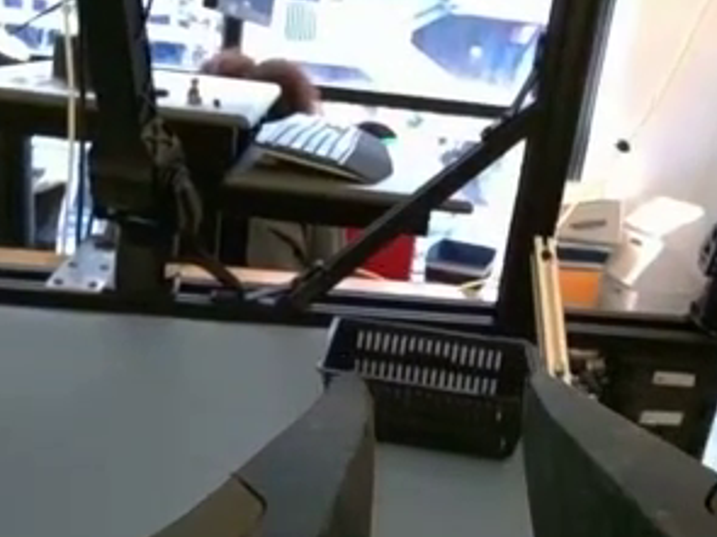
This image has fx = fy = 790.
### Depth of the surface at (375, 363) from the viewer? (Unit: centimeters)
Maybe 62.9 cm.

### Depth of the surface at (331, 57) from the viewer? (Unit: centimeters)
Maybe 334.6 cm.

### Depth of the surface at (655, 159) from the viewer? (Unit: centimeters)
Maybe 333.7 cm.

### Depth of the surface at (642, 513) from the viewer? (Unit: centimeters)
Maybe 6.6 cm.

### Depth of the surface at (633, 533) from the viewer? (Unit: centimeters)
Maybe 6.8 cm.

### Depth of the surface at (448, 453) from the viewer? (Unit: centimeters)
Maybe 54.7 cm.

